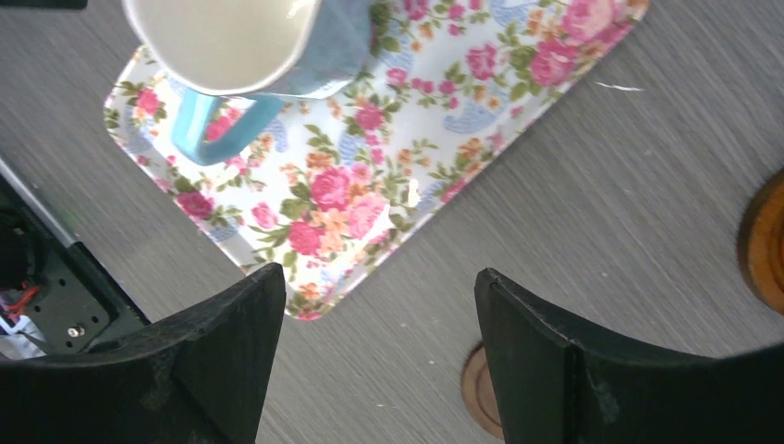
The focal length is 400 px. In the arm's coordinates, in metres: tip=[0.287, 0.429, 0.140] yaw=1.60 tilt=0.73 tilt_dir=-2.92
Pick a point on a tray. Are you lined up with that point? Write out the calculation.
Tray: at (363, 156)
Going straight down, the gripper lands at: (411, 227)
Gap right in the image: about -0.034 m
Gap up in the image: about 0.045 m
Image right, in the arm's axes = (cos(yaw), sin(yaw)) = (cos(1.60), sin(1.60)) = (-0.029, 1.000)
Image up, in the arm's axes = (-sin(yaw), cos(yaw)) = (-1.000, -0.029)
Move = gap right * image right + gap up * image up = -0.034 * (-0.029, 1.000) + 0.045 * (-1.000, -0.029) = (-0.044, -0.035) m
Target = tip + move = (0.287, 0.429) + (-0.044, -0.035) = (0.243, 0.394) m
Distance to move = sqrt((-0.044)^2 + (-0.035)^2) = 0.056 m
Lined up (within 0.02 m)? 0.056 >= 0.02, so no
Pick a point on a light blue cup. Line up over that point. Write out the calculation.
Light blue cup: at (306, 37)
Going straight down, the gripper lands at: (411, 227)
Gap right in the image: about -0.027 m
Gap up in the image: about 0.086 m
Image right, in the arm's axes = (cos(yaw), sin(yaw)) = (cos(1.60), sin(1.60)) = (-0.029, 1.000)
Image up, in the arm's axes = (-sin(yaw), cos(yaw)) = (-1.000, -0.029)
Move = gap right * image right + gap up * image up = -0.027 * (-0.029, 1.000) + 0.086 * (-1.000, -0.029) = (-0.085, -0.029) m
Target = tip + move = (0.287, 0.429) + (-0.085, -0.029) = (0.202, 0.400) m
Distance to move = sqrt((-0.085)^2 + (-0.029)^2) = 0.090 m
Already lined up (within 0.02 m)? 0.090 >= 0.02, so no
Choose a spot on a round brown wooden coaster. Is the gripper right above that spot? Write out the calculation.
Round brown wooden coaster: at (477, 384)
Going straight down, the gripper lands at: (411, 227)
Gap right in the image: about 0.046 m
Gap up in the image: about -0.113 m
Image right, in the arm's axes = (cos(yaw), sin(yaw)) = (cos(1.60), sin(1.60)) = (-0.029, 1.000)
Image up, in the arm's axes = (-sin(yaw), cos(yaw)) = (-1.000, -0.029)
Move = gap right * image right + gap up * image up = 0.046 * (-0.029, 1.000) + (-0.113) * (-1.000, -0.029) = (0.112, 0.049) m
Target = tip + move = (0.287, 0.429) + (0.112, 0.049) = (0.399, 0.478) m
Distance to move = sqrt(0.112^2 + 0.049^2) = 0.122 m
Lined up (within 0.02 m)? 0.122 >= 0.02, so no
